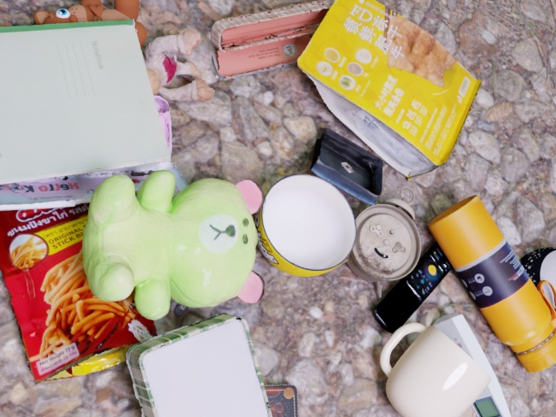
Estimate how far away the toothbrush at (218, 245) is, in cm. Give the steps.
Edges: (231, 216), (202, 308)
Real size across the line of sight ~ 10.8 cm
Apparent size = sqrt((231 - 202)**2 + (308 - 216)**2) = 96 px
Focal length ~ 780 px
Depth = focal length * real size / apparent size = 780 * 10.8 / 96 = 87.8 cm
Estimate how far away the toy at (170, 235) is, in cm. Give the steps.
Edges: (81, 243), (257, 243)
Real size across the line of sight ~ 17.4 cm
Apparent size = 257 - 81 = 176 px
Depth = focal length * real size / apparent size = 780 * 17.4 / 176 = 77.1 cm
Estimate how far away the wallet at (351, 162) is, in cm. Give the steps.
Edges: (314, 148), (382, 188)
Real size across the line of sight ~ 9.6 cm
Apparent size = sqrt((382 - 314)**2 + (188 - 148)**2) = 79 px
Depth = focal length * real size / apparent size = 780 * 9.6 / 79 = 94.8 cm
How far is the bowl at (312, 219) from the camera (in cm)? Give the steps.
Edges: (307, 174), (307, 277)
Real size across the line of sight ~ 11.8 cm
Apparent size = 277 - 174 = 103 px
Depth = focal length * real size / apparent size = 780 * 11.8 / 103 = 89.4 cm
